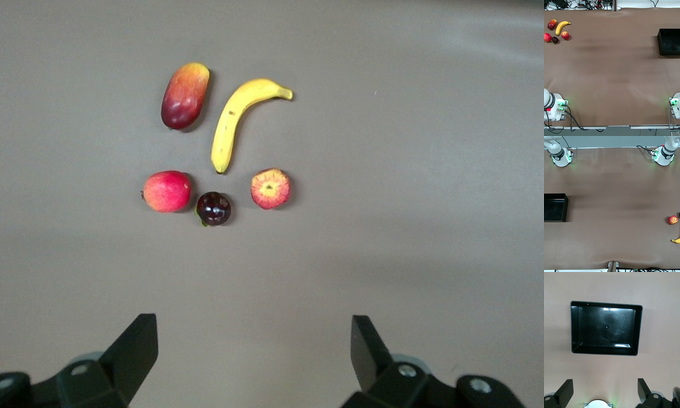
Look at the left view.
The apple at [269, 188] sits 15 inches from the gripper's fingertips.
